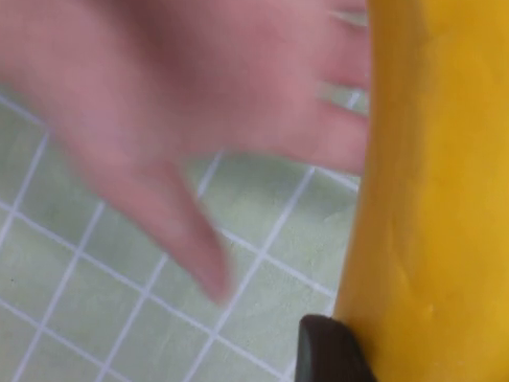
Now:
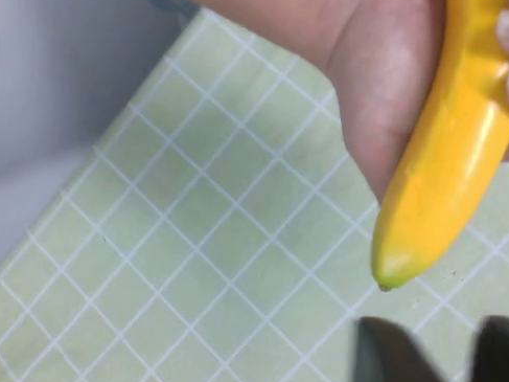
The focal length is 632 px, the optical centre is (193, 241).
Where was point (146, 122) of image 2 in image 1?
out of view
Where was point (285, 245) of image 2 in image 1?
[162, 296]
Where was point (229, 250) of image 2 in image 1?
[84, 317]
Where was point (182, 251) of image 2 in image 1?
[18, 330]
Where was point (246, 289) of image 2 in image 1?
[123, 367]
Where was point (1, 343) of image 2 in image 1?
out of view
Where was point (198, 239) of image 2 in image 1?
[35, 308]
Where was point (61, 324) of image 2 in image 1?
out of view
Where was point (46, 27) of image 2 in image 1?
out of view
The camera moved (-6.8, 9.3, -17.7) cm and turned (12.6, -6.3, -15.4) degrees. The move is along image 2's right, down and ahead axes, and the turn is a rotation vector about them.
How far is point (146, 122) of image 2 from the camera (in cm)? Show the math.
In image 1: out of view, so can't triangulate
Depth ≈ 53.9 cm
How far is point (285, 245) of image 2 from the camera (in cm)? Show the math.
In image 1: (162, 296)
Lens distortion: small
With the camera's turn undone = (162, 296) rotated by (-12.6, 6.3, 15.4) degrees = (198, 438)
Parallax in y = 438 − 245 = 193 px
Pixels from centre = 438 − 241 = 197 px
Depth = (focal length × move down − pixels from centre × move ahead) / parallax = (632 × 9.3 − 197 × (-17.7)) / 193 = (5877.6 − (-3486.9)) / 193 = 9364.5 / 193 = 48.5 cm
